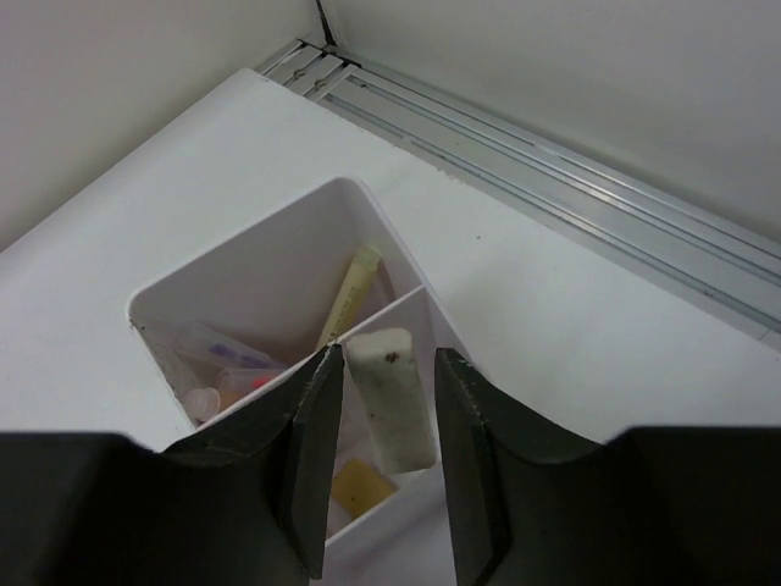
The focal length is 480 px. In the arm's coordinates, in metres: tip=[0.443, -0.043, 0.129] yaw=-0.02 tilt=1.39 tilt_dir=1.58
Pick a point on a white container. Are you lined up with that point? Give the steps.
White container: at (264, 287)
Spot straight below the gripper: (386, 358)
Error right in the image ~ -0.054 m
Error up in the image ~ 0.042 m
Image right, in the arm's axes = (cos(yaw), sin(yaw)) = (cos(-0.02), sin(-0.02)) = (1.000, -0.020)
Image up, in the arm's axes = (-sin(yaw), cos(yaw)) = (0.020, 1.000)
Move = error right * image right + error up * image up = -0.054 * (1.000, -0.020) + 0.042 * (0.020, 1.000) = (-0.053, 0.043) m
Target = tip + move = (0.443, -0.043) + (-0.053, 0.043) = (0.390, 0.000) m
Length of the move = sqrt((-0.053)**2 + 0.043**2) = 0.068 m
Lined up (within 0.02 m)? 0.068 >= 0.02, so no
